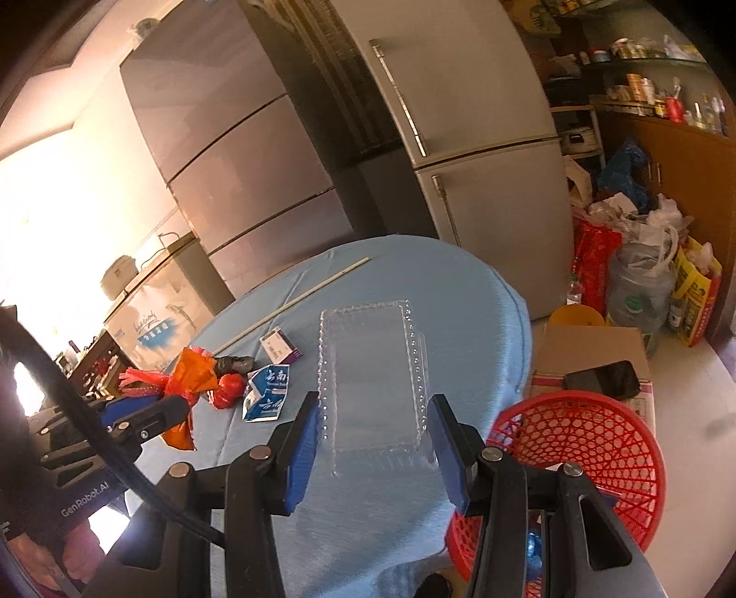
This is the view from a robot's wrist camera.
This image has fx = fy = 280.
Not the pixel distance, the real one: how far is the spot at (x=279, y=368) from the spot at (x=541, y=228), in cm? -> 91.0 cm
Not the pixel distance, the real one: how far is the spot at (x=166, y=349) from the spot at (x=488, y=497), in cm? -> 182.0 cm
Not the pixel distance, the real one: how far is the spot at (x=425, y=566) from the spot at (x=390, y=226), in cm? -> 154.1 cm
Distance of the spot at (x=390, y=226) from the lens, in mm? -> 1525 mm
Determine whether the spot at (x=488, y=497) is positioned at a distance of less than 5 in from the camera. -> yep
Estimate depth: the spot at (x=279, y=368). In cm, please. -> 40.2 cm
